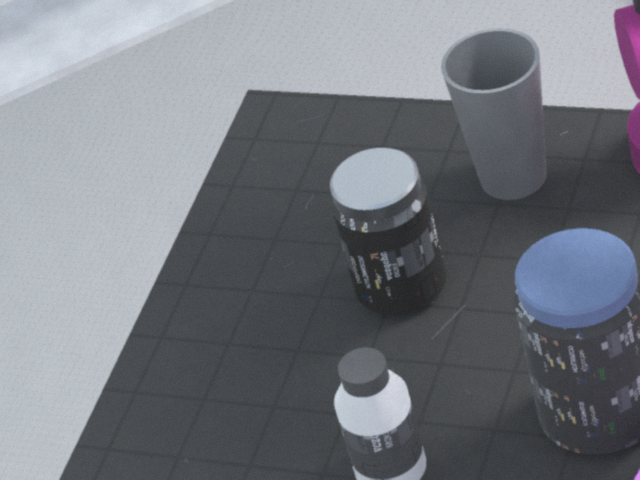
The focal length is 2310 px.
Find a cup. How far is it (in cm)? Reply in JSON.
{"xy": [500, 108], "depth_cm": 157.6}
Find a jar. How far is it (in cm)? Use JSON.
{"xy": [582, 338], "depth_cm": 138.1}
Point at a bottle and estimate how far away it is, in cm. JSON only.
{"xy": [377, 419], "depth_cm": 142.7}
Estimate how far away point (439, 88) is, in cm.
278.3
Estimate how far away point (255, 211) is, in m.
1.69
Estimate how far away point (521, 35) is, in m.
1.60
